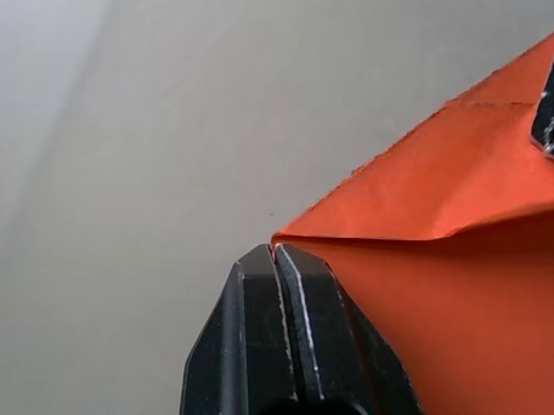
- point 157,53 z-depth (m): 0.134
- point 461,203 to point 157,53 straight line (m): 0.090
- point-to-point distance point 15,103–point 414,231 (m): 0.115
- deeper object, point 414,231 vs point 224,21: point 224,21
